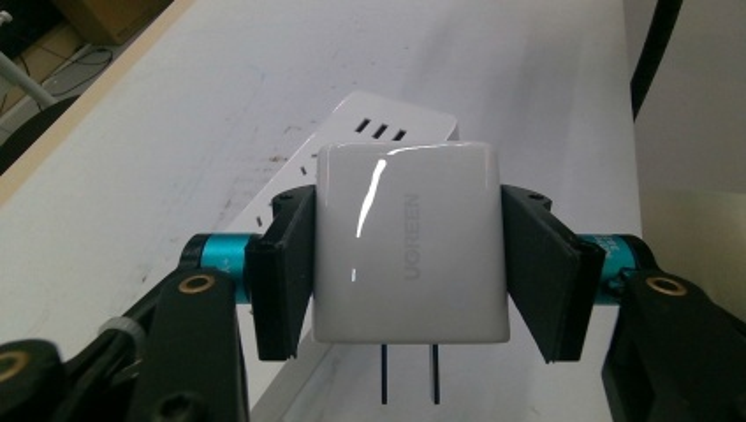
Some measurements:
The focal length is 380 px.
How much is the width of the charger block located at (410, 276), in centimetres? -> Approximately 4.0 cm
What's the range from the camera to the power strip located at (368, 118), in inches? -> Approximately 10.0 in
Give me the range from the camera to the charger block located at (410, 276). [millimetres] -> Approximately 80 mm
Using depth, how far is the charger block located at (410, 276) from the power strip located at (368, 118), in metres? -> Approximately 0.189 m
